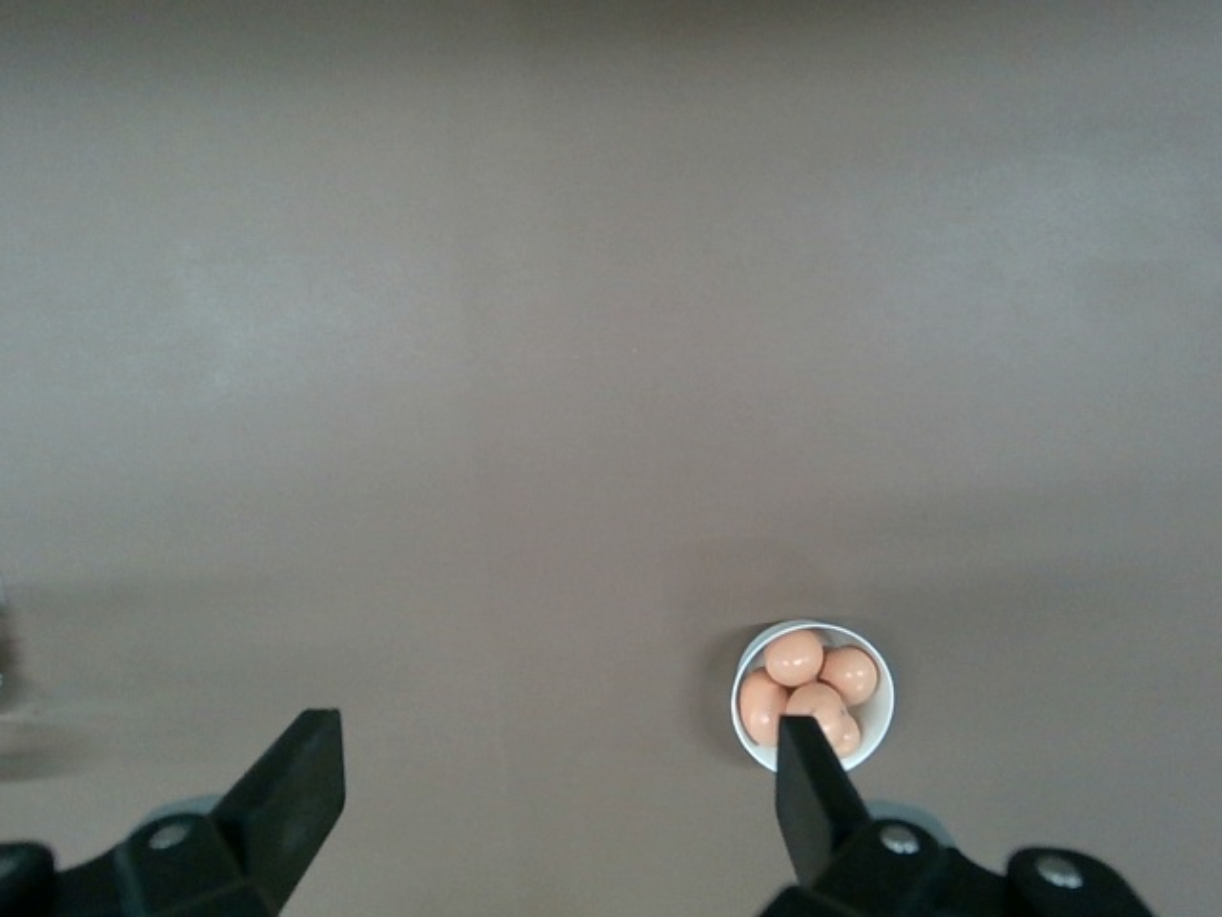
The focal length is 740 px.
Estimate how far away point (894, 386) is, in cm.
54.6
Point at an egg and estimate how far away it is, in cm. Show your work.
Position in the image: (795, 654)
Opposite edges: (768, 669), (823, 647)
Span in the image = sqrt((823 - 768)**2 + (669 - 647)**2) = 59 px
Physical span ~ 4.2 cm
Distance = focal length * physical span / span in the image = 740 * 4.2 / 59 = 52.7 cm
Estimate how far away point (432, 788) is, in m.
0.58
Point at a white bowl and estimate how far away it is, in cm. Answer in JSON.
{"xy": [871, 715], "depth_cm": 53.5}
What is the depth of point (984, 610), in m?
0.57
